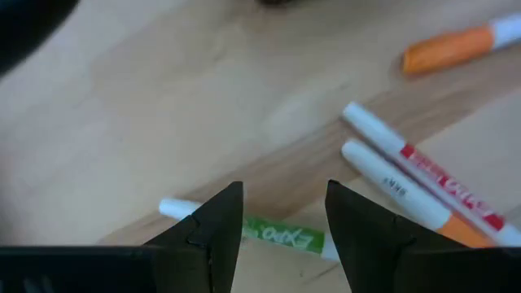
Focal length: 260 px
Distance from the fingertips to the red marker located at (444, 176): 68 mm.
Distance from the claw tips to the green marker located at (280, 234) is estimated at 21 mm.
